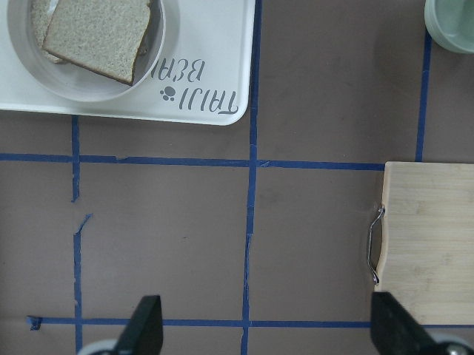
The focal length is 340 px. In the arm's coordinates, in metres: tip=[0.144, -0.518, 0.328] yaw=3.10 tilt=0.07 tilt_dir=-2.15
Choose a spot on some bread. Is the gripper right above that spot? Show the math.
Bread: at (98, 35)
Spot straight below the gripper: (239, 206)
Offset right in the image ≈ -0.168 m
Offset up in the image ≈ 0.222 m
Image right, in the arm's axes = (cos(yaw), sin(yaw)) = (cos(3.10), sin(3.10)) = (-0.999, 0.042)
Image up, in the arm's axes = (-sin(yaw), cos(yaw)) = (-0.042, -0.999)
Move = offset right * image right + offset up * image up = -0.168 * (-0.999, 0.042) + 0.222 * (-0.042, -0.999) = (0.159, -0.229) m
Target = tip + move = (0.144, -0.518) + (0.159, -0.229) = (0.303, -0.747) m
Length of the move = sqrt(0.159^2 + (-0.229)^2) = 0.279 m
Lined up (within 0.02 m)? 0.279 >= 0.02, so no
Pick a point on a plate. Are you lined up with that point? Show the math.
Plate: at (71, 81)
Spot straight below the gripper: (239, 206)
Offset right in the image ≈ -0.223 m
Offset up in the image ≈ 0.177 m
Image right, in the arm's axes = (cos(yaw), sin(yaw)) = (cos(3.10), sin(3.10)) = (-0.999, 0.042)
Image up, in the arm's axes = (-sin(yaw), cos(yaw)) = (-0.042, -0.999)
Move = offset right * image right + offset up * image up = -0.223 * (-0.999, 0.042) + 0.177 * (-0.042, -0.999) = (0.215, -0.186) m
Target = tip + move = (0.144, -0.518) + (0.215, -0.186) = (0.359, -0.704) m
Length of the move = sqrt(0.215^2 + (-0.186)^2) = 0.284 m
Lined up (within 0.02 m)? 0.284 >= 0.02, so no
